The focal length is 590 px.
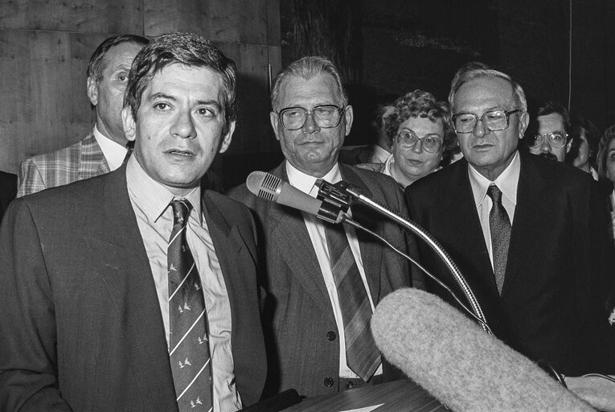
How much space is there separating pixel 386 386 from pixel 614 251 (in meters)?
1.46

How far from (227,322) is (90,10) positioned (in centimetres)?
402

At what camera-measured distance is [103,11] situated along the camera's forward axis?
486cm

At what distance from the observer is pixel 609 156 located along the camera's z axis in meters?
3.49

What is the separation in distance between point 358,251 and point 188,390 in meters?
1.05

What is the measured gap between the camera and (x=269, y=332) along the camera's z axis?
2092 millimetres

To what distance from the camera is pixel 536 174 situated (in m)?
2.50

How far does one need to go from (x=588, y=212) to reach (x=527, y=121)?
498mm

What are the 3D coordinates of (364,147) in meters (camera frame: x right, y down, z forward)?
(0.50, -0.51, 5.16)

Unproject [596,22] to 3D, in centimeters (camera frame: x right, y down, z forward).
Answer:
(406, -258, 833)

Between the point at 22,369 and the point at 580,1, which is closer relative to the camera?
the point at 22,369

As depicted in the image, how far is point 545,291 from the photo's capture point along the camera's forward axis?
2.31 m

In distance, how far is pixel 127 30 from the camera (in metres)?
4.97

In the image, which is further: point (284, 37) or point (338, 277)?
point (284, 37)

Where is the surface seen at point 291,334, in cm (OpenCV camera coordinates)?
(-6, 45, 209)

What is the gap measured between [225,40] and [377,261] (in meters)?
3.79

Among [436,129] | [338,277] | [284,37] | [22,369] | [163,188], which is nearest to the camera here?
[22,369]

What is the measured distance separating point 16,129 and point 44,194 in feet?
11.5

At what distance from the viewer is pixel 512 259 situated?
7.63 ft

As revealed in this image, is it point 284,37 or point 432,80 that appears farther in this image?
point 432,80

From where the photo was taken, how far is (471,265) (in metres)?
2.36

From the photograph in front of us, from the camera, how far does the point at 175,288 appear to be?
58.3 inches

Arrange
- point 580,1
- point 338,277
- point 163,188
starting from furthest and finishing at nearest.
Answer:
point 580,1 > point 338,277 > point 163,188
